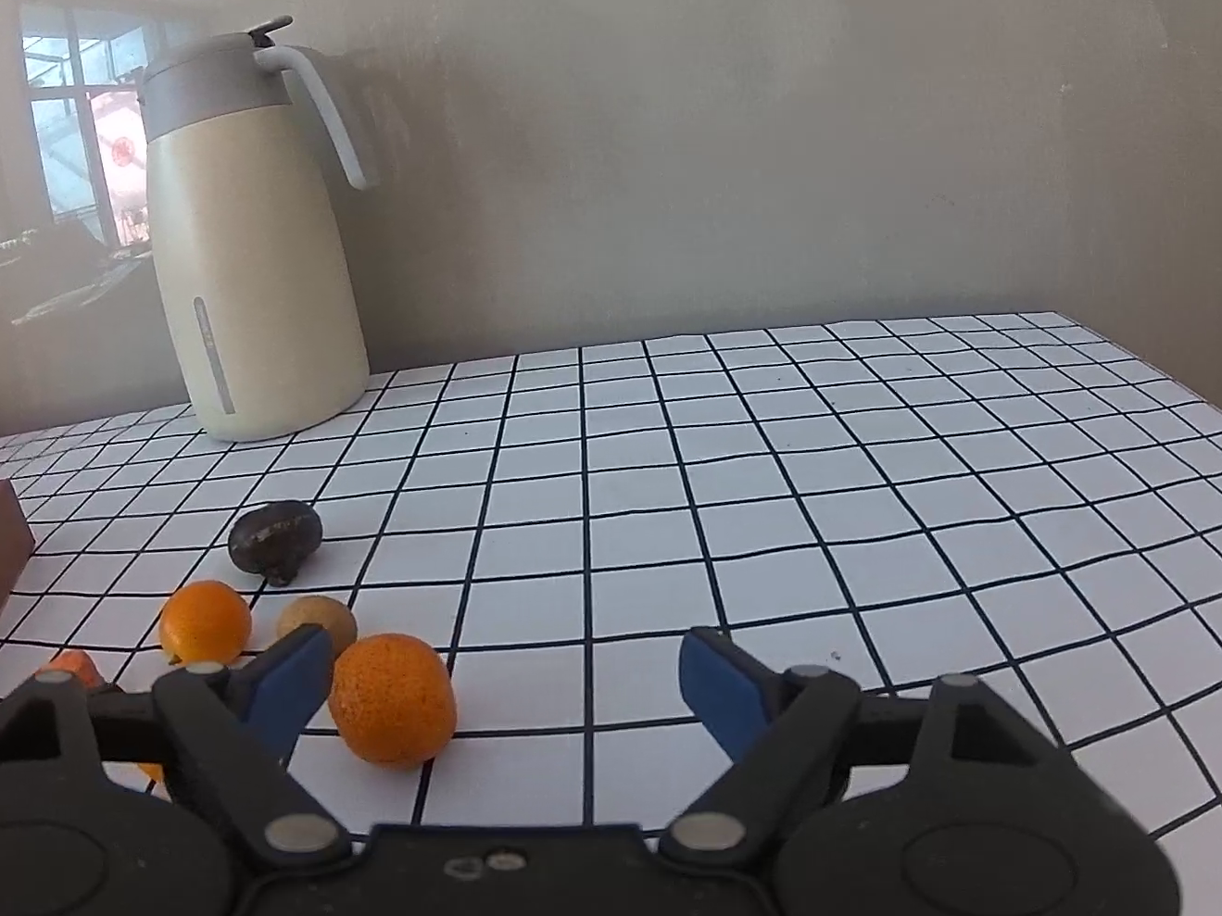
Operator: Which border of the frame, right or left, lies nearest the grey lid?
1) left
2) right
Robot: 1) left
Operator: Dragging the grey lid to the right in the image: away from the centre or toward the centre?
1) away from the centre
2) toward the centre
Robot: 2) toward the centre
